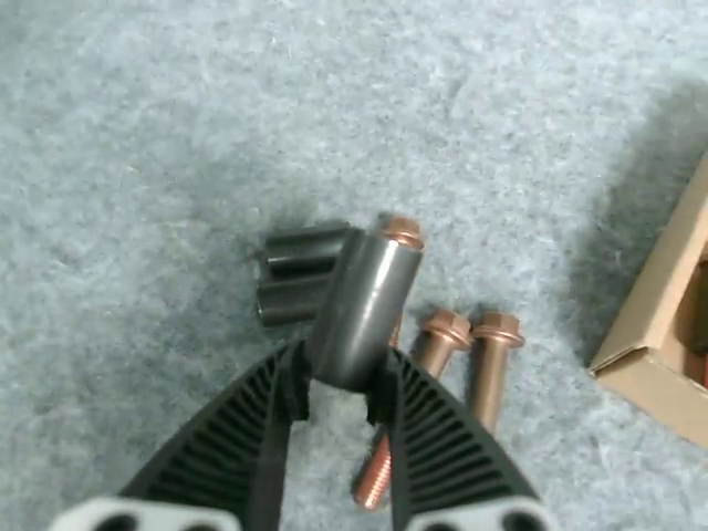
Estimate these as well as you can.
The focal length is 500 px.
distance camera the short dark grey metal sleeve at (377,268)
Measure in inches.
roughly 4.7 inches

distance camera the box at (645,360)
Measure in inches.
roughly 6.0 inches

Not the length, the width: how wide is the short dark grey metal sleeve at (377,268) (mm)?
roughly 18 millimeters

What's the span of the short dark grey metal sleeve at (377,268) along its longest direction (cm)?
roughly 3.7 centimeters

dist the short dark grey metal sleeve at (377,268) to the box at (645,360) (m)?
roughly 0.093 meters

